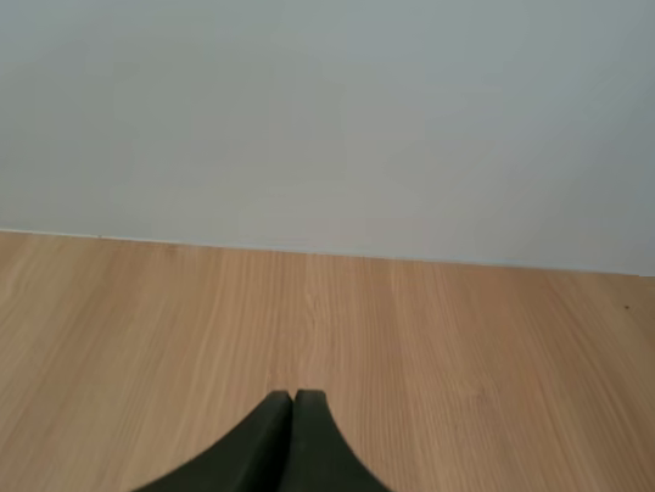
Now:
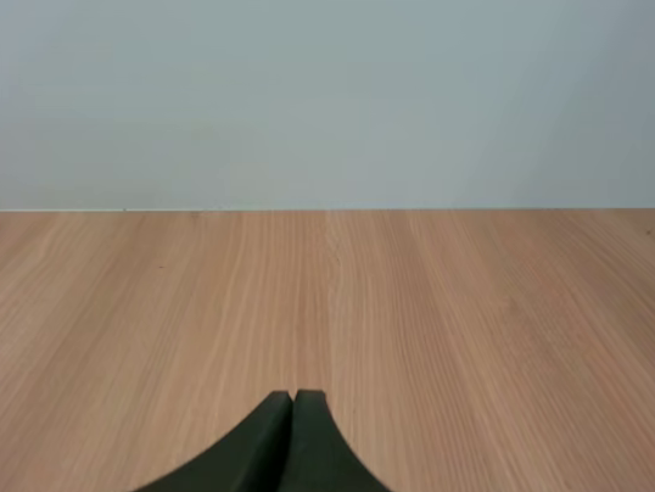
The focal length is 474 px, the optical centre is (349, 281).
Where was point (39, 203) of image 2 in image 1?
[10, 223]
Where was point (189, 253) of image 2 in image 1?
[163, 301]
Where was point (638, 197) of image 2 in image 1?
[623, 265]
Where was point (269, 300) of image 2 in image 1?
[239, 369]
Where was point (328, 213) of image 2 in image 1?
[309, 258]
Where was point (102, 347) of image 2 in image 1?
[65, 419]
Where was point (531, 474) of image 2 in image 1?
out of view
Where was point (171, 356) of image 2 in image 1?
[134, 435]
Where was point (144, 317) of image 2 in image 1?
[110, 382]
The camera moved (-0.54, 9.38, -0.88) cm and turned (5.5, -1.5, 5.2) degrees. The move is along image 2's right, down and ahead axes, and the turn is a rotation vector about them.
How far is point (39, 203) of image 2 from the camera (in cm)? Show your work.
Match in image 1: (10, 223)
Lens distortion: small
Without the rotation = (10, 223) rotated by (-5.5, 1.5, -5.2) degrees = (28, 299)
Shift in y = 299 - 203 = 96 px
Pixels from centre = 299 - 281 = 18 px
Depth = (focal length * move down - pixels from centre * move ahead) / shift = (474 * 9.38 - 18 * (-0.88)) / 96 = (4446.12 - (-15.84)) / 96 = 4461.96 / 96 = 46.5 cm
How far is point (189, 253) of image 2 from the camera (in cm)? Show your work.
Match in image 1: (163, 301)
Lens distortion: small
Without the rotation = (163, 301) rotated by (-5.5, 1.5, -5.2) degrees = (180, 363)
Shift in y = 363 - 253 = 110 px
Pixels from centre = 363 - 281 = 82 px
Depth = (focal length * move down - pixels from centre * move ahead) / shift = (474 * 9.38 - 82 * (-0.88)) / 110 = (4446.12 - (-72.16)) / 110 = 4518.28 / 110 = 41.1 cm
